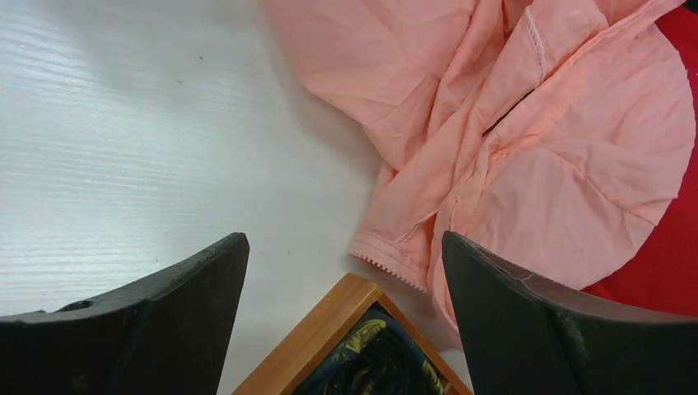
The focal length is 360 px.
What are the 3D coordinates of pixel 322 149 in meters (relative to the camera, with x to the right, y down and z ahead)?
(-0.018, -0.035, 0.254)

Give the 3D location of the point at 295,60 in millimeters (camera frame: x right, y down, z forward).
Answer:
(-31, -83, 213)

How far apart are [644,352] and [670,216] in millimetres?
212

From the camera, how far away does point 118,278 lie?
20.5 centimetres

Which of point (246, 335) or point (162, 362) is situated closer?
point (162, 362)

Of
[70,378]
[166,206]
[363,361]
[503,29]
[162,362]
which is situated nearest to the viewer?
[70,378]

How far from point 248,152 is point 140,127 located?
6.4 centimetres

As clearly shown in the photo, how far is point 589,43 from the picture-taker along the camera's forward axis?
201 mm

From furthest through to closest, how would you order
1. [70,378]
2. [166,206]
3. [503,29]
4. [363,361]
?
1. [503,29]
2. [166,206]
3. [363,361]
4. [70,378]

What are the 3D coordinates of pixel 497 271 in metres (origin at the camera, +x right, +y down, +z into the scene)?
(0.042, 0.020, 0.098)

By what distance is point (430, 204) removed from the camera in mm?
224

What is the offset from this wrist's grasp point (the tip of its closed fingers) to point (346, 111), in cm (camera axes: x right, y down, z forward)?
(0.1, -6.8, 6.1)

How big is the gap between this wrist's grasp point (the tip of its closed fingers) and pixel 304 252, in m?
0.104

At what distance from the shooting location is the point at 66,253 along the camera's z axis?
196 millimetres

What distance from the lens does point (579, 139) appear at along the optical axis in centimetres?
20.1

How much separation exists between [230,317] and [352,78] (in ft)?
0.470

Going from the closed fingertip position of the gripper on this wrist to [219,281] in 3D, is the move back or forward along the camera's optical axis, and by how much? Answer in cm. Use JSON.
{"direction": "back", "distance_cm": 3.3}

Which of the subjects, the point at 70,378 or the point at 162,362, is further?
the point at 162,362

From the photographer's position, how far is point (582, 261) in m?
0.194

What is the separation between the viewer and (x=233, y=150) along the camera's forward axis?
0.231 meters

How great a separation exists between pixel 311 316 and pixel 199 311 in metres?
0.147

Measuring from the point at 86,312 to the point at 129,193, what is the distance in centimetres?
16.5

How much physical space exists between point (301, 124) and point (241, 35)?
0.069m

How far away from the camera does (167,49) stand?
0.217 meters

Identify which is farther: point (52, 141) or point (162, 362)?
point (52, 141)

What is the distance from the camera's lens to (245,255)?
14.8cm

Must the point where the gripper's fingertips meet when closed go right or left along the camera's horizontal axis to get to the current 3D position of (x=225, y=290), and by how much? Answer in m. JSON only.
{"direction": "left", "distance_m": 0.040}
